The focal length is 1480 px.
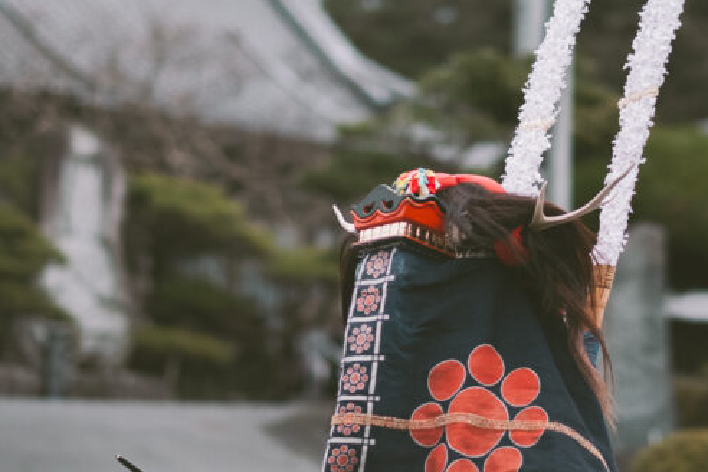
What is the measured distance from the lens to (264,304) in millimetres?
20199

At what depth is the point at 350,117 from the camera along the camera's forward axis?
2138 centimetres

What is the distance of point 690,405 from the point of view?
41.3ft

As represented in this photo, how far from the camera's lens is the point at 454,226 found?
357 centimetres

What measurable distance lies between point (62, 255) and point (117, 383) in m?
1.60

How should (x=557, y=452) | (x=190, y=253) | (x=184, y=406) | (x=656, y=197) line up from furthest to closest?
(x=190, y=253), (x=184, y=406), (x=656, y=197), (x=557, y=452)

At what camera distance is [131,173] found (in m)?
18.9

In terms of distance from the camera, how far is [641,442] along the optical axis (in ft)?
36.9

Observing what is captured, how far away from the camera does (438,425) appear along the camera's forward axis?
350 cm

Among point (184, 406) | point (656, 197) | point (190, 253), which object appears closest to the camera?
point (656, 197)

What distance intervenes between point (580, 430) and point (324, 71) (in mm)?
19110

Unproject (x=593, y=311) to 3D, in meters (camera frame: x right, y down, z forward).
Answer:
(0.61, 0.19, 3.73)

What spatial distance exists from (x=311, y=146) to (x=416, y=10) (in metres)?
9.83

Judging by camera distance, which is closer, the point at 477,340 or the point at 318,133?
the point at 477,340

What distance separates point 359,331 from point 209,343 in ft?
47.2

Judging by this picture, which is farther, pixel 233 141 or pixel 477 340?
pixel 233 141

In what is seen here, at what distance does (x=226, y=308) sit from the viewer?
18800mm

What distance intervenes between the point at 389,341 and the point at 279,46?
1951cm

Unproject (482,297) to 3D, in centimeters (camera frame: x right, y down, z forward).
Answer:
(31, 15, 360)

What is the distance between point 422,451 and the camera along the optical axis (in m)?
3.51

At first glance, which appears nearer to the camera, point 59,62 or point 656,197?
point 656,197

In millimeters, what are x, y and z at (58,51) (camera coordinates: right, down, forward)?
(-3828, -2404, 19429)

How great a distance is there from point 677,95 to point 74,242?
1361cm
